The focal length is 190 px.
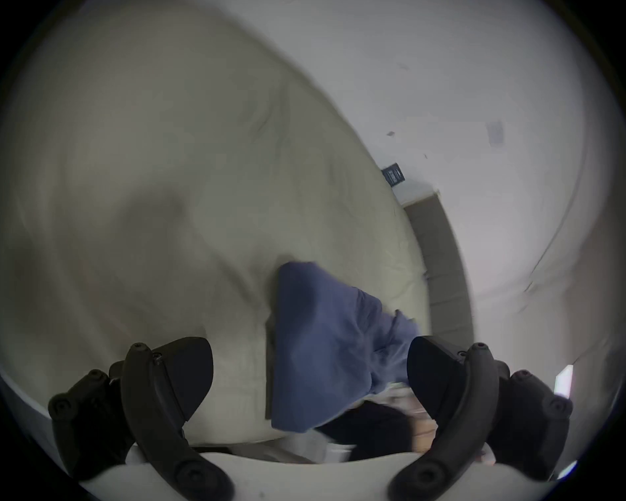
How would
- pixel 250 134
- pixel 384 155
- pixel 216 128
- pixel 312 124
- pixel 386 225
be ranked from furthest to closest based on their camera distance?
pixel 384 155
pixel 386 225
pixel 312 124
pixel 250 134
pixel 216 128

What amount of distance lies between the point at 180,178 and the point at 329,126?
1.392ft

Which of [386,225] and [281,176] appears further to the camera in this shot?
[386,225]

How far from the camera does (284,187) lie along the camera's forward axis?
195 millimetres

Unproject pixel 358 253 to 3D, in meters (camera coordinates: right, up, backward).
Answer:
(0.077, -0.005, -0.314)

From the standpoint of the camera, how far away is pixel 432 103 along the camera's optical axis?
0.71m

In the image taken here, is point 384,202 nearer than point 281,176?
No

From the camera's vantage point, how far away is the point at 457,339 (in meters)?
0.73

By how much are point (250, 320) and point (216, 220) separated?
7.4 centimetres

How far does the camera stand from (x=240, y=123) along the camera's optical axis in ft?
0.53

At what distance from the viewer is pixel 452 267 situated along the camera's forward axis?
0.93 metres

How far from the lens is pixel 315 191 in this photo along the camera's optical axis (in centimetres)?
24.7

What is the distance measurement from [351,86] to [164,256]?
1121mm

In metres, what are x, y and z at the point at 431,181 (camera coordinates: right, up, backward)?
(0.911, 0.529, -1.203)

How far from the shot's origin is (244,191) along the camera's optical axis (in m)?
0.15

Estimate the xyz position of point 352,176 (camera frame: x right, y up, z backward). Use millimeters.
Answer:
(92, 172, -413)

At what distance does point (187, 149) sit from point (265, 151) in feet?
0.30

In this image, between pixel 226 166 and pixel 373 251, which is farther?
pixel 373 251

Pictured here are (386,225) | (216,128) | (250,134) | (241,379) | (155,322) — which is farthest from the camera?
(386,225)

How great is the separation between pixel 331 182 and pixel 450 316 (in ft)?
3.27

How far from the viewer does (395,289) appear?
491 mm

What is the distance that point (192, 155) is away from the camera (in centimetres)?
11.2

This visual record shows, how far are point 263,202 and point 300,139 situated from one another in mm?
161
